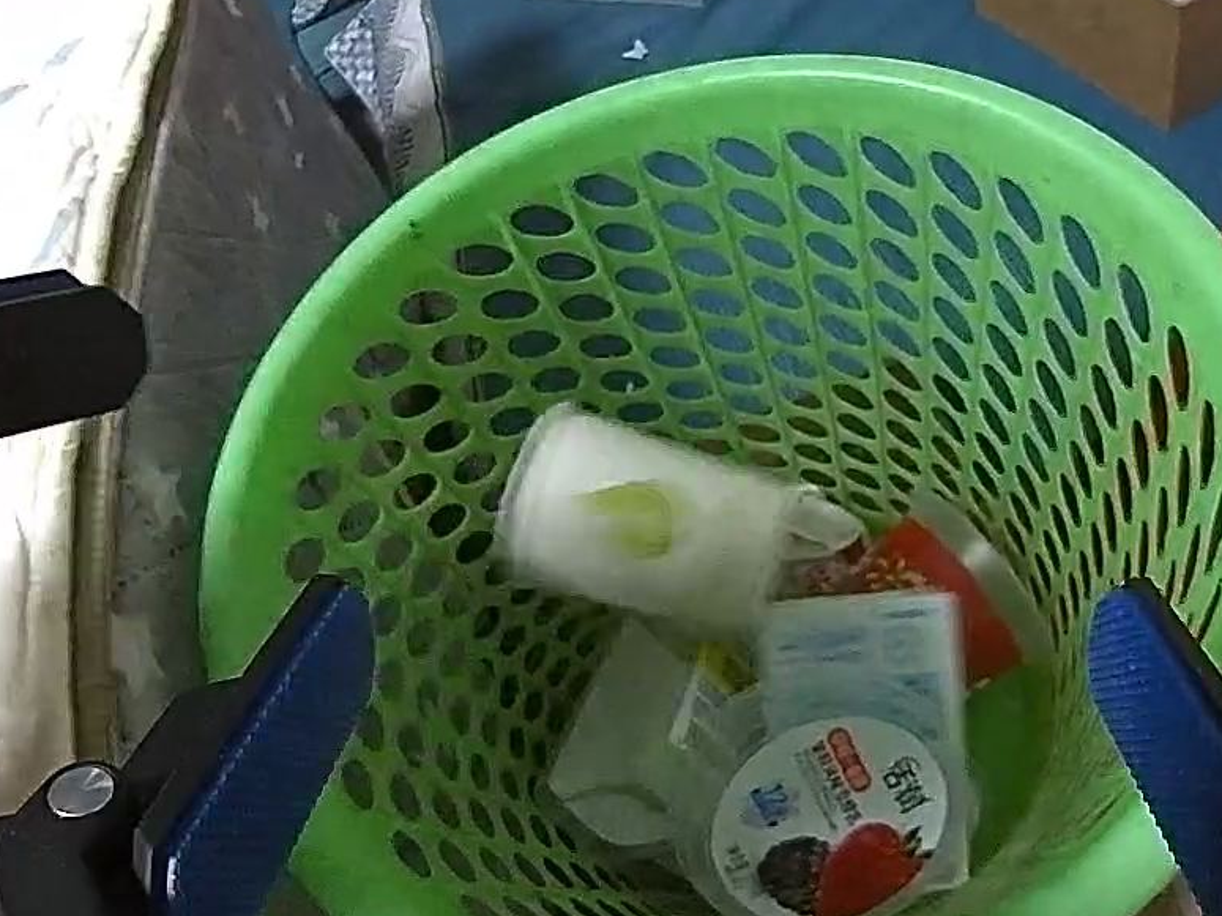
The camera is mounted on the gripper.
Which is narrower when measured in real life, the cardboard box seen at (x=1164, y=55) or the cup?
The cup.

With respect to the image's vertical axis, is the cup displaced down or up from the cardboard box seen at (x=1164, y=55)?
Down.

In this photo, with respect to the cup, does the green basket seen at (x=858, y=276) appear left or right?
Right.

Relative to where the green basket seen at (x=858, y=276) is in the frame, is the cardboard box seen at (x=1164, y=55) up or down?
Up.

